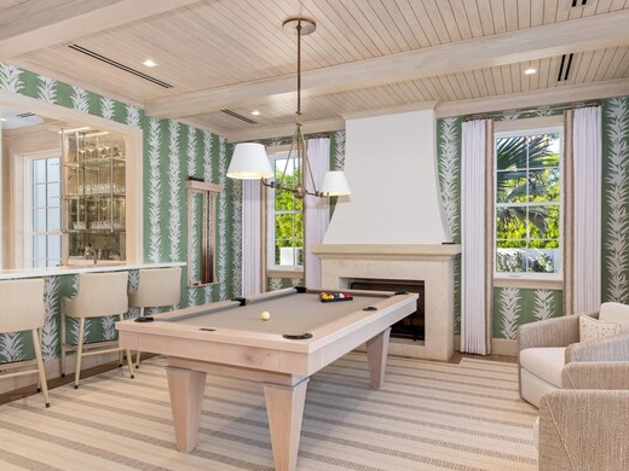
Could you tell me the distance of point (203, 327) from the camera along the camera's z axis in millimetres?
2404

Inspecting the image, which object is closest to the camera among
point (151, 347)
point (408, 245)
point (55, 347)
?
point (151, 347)

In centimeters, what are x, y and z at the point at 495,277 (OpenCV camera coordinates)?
(202, 47, 514)

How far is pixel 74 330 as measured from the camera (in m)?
4.37

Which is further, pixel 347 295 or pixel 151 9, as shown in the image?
pixel 347 295

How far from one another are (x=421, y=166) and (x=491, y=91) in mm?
1017

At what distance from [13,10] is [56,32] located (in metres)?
0.36

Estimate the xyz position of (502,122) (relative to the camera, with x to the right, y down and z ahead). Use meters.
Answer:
(2.06, -1.24, 5.08)

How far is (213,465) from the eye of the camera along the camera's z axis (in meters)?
2.52

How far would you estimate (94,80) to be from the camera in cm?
432

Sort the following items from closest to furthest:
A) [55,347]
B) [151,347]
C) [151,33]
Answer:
[151,347]
[151,33]
[55,347]

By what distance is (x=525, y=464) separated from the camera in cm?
253

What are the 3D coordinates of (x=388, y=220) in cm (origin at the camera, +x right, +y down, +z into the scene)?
(83, -17, 515)

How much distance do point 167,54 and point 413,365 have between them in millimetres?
3702

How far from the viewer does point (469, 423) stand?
312 centimetres

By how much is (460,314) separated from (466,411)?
2.02m

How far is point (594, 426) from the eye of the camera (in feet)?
5.47

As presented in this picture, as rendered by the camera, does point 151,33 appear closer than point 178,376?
No

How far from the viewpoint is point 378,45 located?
364 cm

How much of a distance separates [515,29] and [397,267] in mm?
2579

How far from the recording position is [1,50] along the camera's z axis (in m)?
3.31

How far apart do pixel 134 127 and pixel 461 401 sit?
4.22 m

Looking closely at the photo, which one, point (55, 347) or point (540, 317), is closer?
point (55, 347)
